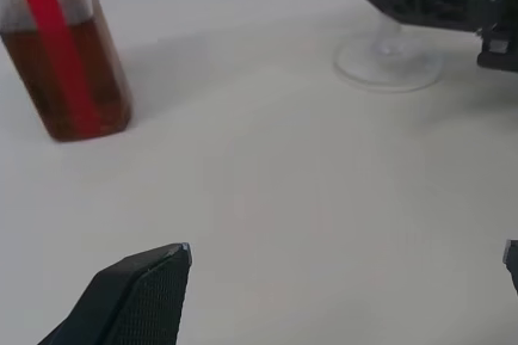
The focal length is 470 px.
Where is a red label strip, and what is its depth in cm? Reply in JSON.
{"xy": [65, 69], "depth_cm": 21.8}
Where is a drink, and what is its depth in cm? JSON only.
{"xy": [22, 39], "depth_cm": 20.5}
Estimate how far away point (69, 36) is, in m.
0.210
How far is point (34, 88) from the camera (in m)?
0.221
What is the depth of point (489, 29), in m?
0.211
